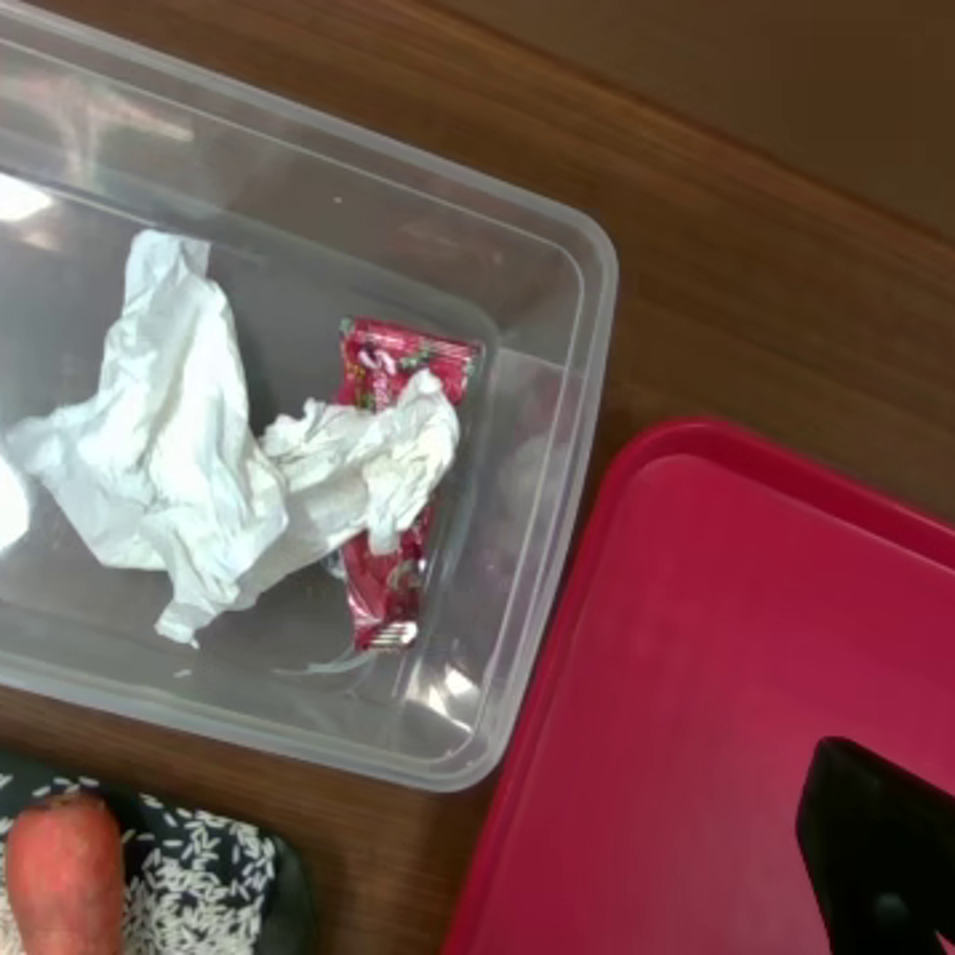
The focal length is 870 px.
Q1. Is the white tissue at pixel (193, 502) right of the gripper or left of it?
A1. left

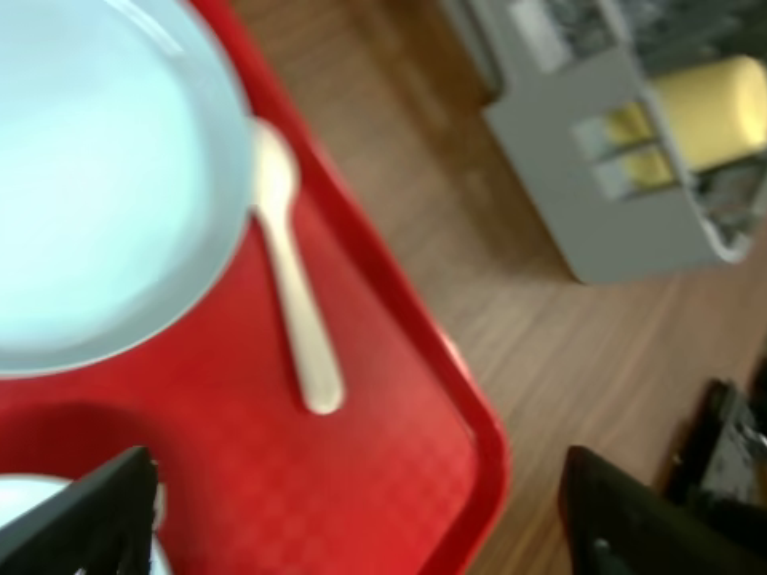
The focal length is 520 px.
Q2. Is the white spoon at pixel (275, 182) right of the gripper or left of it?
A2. left

